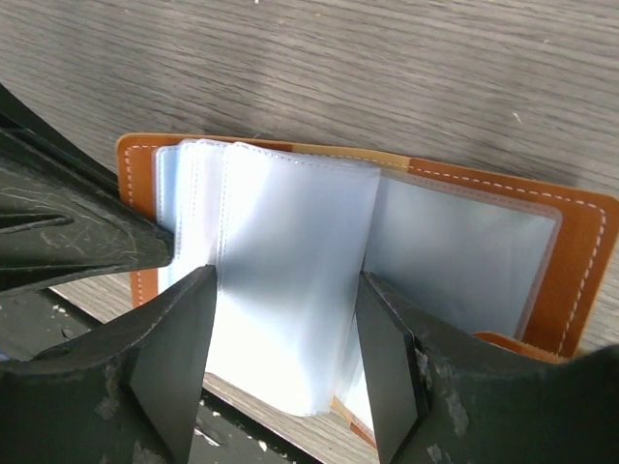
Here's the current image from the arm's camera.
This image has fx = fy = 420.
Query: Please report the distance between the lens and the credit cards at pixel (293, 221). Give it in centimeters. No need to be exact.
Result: 13 cm or so.
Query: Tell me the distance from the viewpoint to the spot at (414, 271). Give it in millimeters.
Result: The depth is 133 mm.
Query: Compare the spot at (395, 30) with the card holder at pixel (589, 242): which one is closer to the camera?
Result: the card holder at pixel (589, 242)
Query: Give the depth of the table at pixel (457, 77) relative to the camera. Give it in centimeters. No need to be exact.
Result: About 13 cm.
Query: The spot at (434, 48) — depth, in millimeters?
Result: It's roughly 133 mm from the lens.
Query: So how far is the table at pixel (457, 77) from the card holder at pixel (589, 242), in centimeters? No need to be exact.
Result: Looks like 6 cm.
